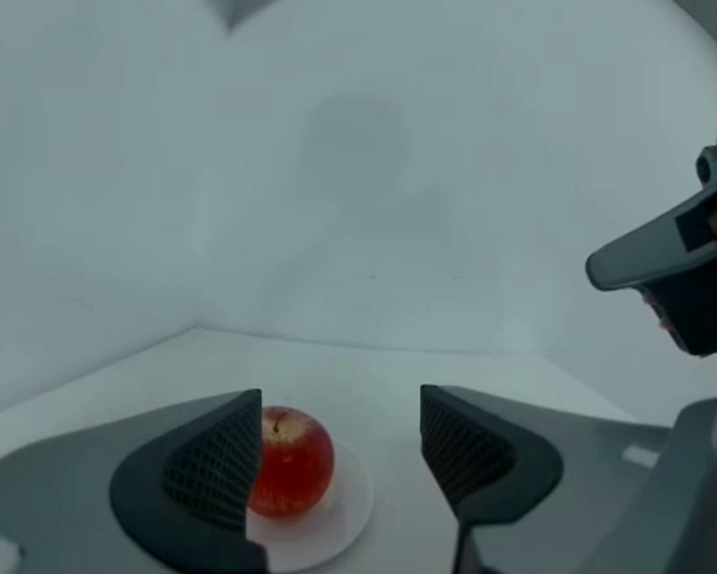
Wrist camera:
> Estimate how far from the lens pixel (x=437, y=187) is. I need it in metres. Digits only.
0.494
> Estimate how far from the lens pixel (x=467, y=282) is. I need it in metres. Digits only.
0.518
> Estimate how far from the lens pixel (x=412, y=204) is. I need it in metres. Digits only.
0.500
